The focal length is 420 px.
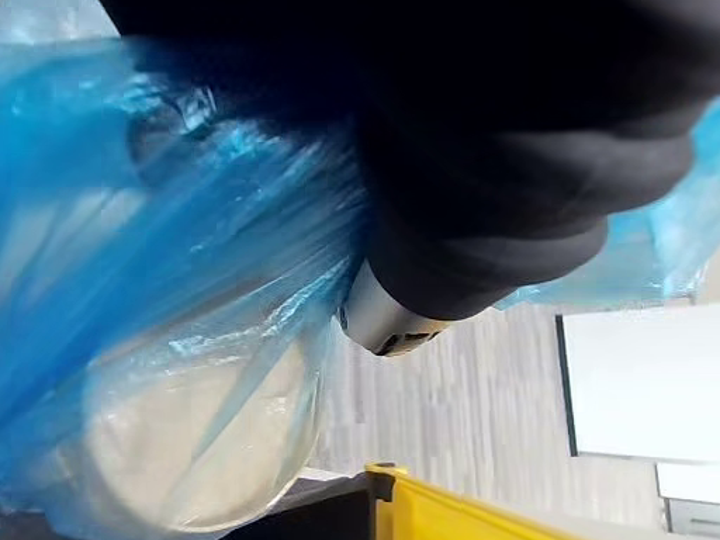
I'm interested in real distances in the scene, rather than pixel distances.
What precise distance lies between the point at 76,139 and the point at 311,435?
88mm

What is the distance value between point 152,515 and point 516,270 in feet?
0.320

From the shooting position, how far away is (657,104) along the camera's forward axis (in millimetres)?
45

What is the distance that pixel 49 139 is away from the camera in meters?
0.082

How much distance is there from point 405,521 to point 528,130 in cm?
41.9

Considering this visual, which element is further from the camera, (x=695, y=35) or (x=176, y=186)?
(x=176, y=186)

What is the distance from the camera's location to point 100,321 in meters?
0.089

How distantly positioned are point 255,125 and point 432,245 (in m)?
0.040

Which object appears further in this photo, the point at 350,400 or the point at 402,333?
the point at 350,400

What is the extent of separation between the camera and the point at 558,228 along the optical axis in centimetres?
6.1

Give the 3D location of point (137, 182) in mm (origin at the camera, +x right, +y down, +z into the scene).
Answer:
(-42, -17, 82)

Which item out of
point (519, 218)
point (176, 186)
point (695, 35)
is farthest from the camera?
point (176, 186)

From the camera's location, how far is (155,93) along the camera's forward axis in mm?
79

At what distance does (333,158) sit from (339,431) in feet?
3.134

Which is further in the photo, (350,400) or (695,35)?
(350,400)

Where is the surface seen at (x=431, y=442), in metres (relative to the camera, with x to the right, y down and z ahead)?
(0.201, 0.493, 1.203)

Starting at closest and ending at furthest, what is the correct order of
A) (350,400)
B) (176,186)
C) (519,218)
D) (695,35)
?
1. (695,35)
2. (519,218)
3. (176,186)
4. (350,400)

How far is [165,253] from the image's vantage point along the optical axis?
86 millimetres

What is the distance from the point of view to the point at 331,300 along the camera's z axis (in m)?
0.096

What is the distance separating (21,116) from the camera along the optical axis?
8.1 centimetres

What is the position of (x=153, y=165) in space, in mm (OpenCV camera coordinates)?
(-39, -20, 81)

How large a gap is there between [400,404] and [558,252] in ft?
3.657

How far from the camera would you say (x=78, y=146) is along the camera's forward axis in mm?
81
